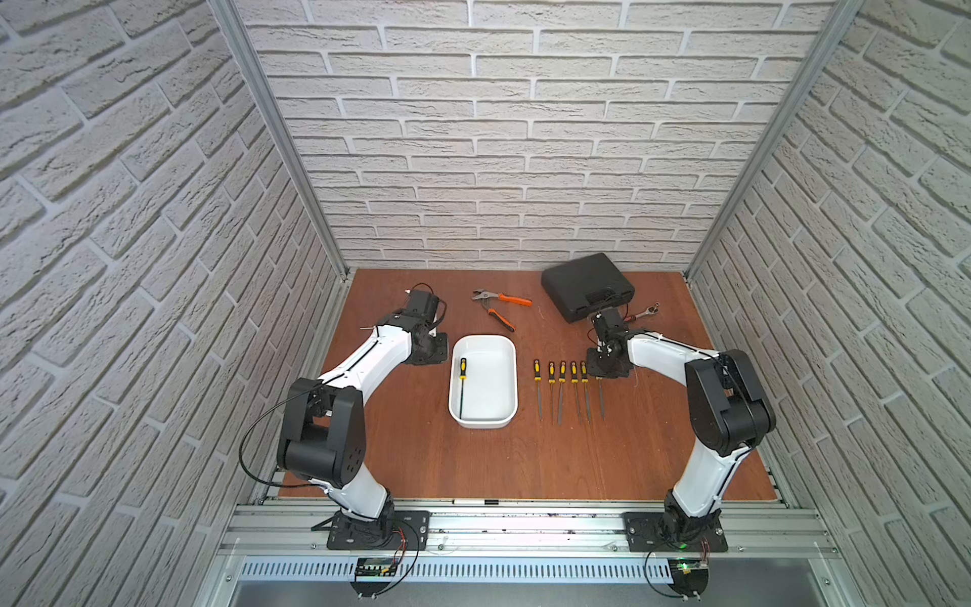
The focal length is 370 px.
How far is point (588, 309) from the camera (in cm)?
107.1
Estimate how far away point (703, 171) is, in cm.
99.0
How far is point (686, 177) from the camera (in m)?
1.008
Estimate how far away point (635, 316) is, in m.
1.104
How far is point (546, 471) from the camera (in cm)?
83.7
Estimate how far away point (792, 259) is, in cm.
84.2
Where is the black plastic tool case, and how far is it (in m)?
(579, 288), 1.127 m
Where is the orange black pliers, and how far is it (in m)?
(485, 296), 1.150 m
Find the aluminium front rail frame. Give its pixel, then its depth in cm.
(537, 528), 77.4 cm
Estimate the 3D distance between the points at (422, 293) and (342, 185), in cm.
50.8
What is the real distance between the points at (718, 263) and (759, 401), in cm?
73.8
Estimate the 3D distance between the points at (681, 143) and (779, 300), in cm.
45.7
